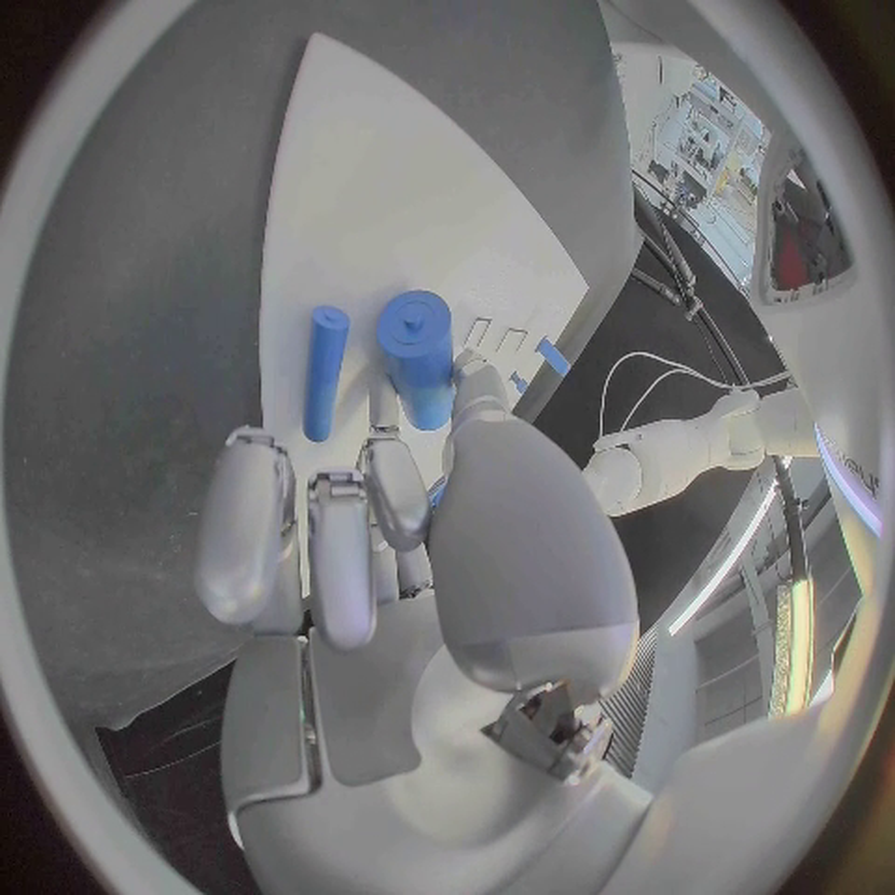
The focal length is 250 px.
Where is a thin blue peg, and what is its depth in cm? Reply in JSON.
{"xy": [327, 370], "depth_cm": 8.6}
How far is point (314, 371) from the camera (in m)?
0.086
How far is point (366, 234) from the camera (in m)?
0.077
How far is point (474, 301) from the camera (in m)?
0.148
